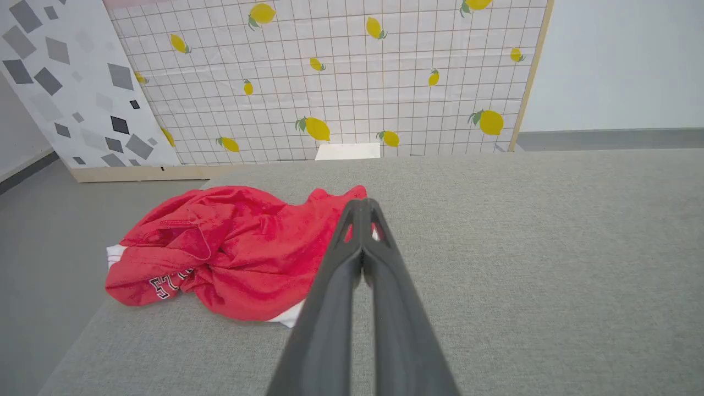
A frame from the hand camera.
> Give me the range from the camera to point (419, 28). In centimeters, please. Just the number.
75.8
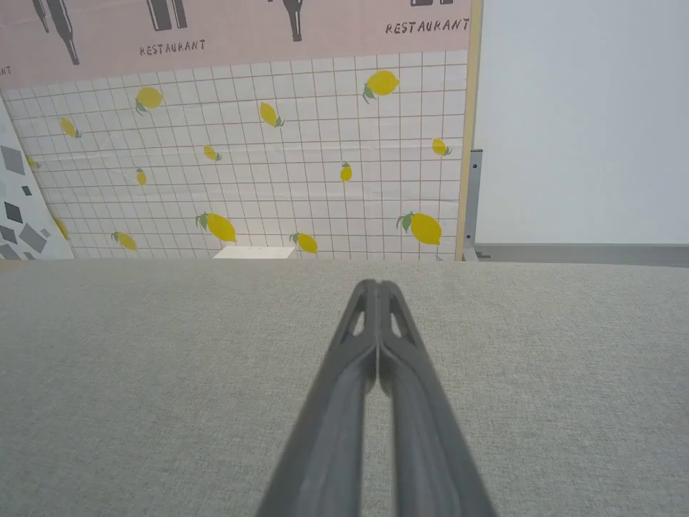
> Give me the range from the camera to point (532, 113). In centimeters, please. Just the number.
89.8
